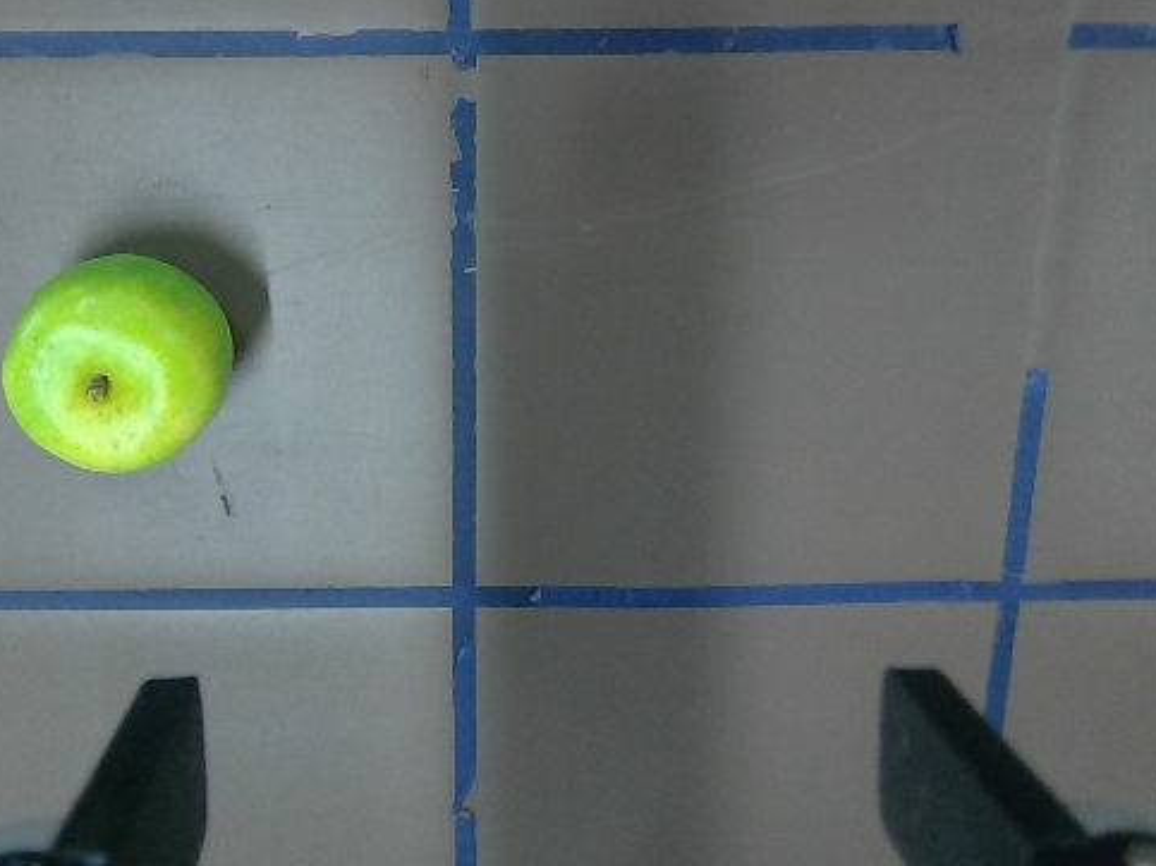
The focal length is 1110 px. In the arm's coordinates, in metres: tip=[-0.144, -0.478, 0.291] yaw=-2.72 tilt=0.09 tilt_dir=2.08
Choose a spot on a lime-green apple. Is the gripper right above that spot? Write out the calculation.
Lime-green apple: pixel (116, 369)
Where the gripper would land: (478, 289)
Offset right in the picture ~ -0.131 m
Offset up in the picture ~ -0.014 m
Picture right, in the arm's axes = (cos(yaw), sin(yaw)) = (cos(-2.72), sin(-2.72)) = (-0.912, -0.409)
Picture up, in the arm's axes = (-sin(yaw), cos(yaw)) = (0.409, -0.912)
Move = offset right * picture right + offset up * picture up = -0.131 * (-0.912, -0.409) + (-0.014) * (0.409, -0.912) = (0.114, 0.066) m
Target = tip + move = (-0.144, -0.478) + (0.114, 0.066) = (-0.030, -0.412) m
Length of the move = sqrt(0.114**2 + 0.066**2) = 0.132 m
Lined up (within 0.02 m)? 0.132 >= 0.02, so no
